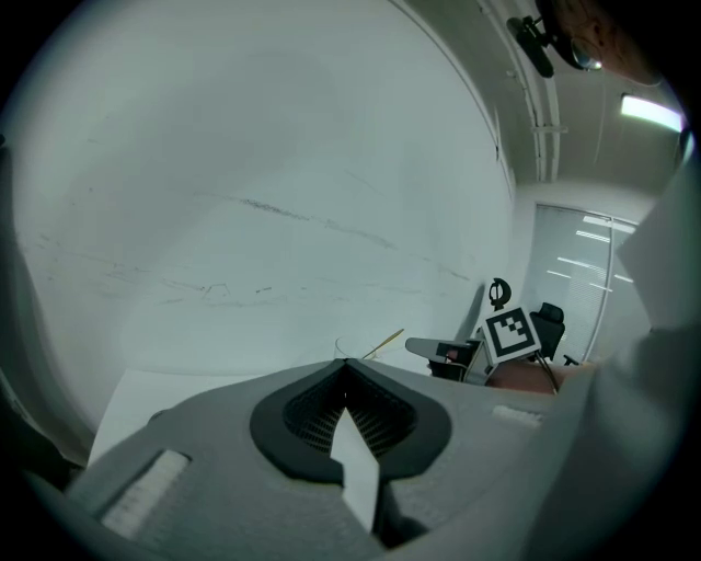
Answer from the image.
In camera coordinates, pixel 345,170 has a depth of 291 millimetres.
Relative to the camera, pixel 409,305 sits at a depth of 509 millimetres.
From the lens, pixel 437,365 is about 231 millimetres away.
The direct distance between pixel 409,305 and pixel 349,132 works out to 490 millimetres.
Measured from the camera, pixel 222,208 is 201 millimetres away.
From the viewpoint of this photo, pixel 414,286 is 501 millimetres away.
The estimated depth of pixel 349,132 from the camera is 271 millimetres.
